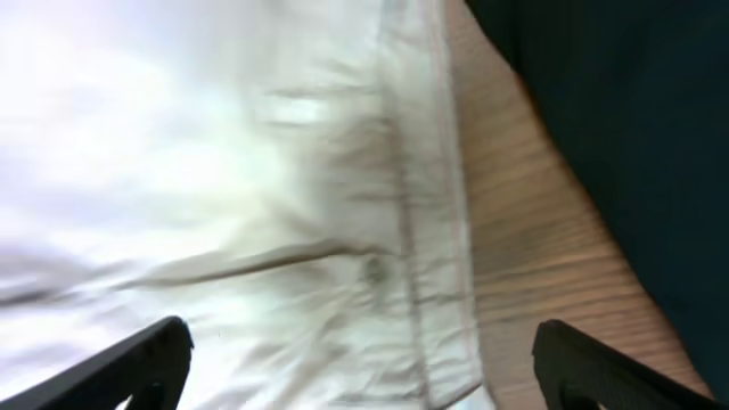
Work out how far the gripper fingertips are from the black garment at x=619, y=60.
Something like 0.170 metres.
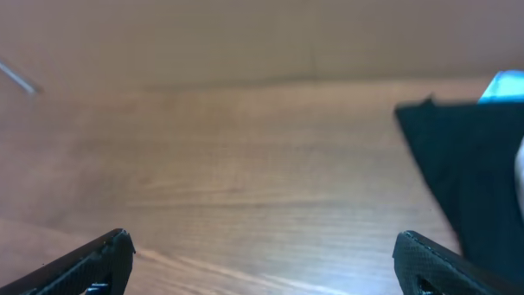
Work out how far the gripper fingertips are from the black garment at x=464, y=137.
Something like 0.424 metres.
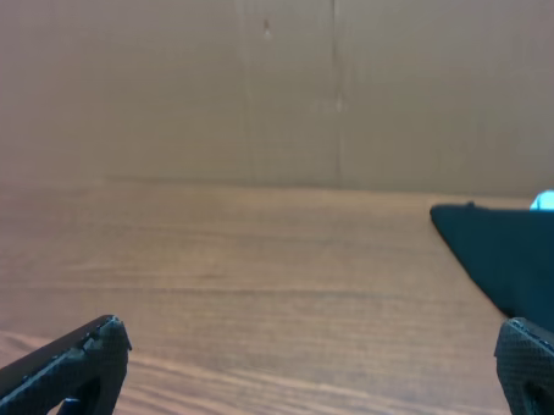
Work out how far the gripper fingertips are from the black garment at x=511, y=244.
Something like 0.423 metres.
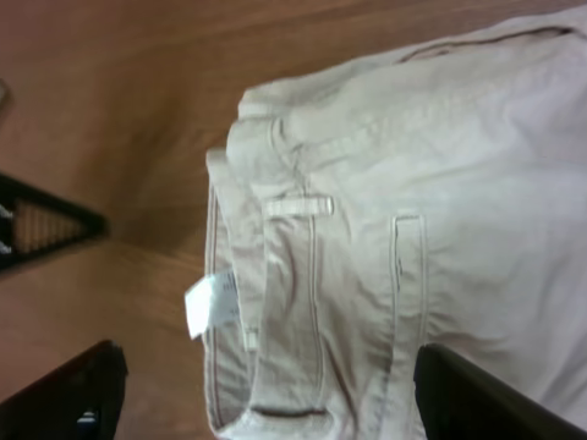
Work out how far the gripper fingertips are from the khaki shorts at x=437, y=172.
Something like 0.194 metres.
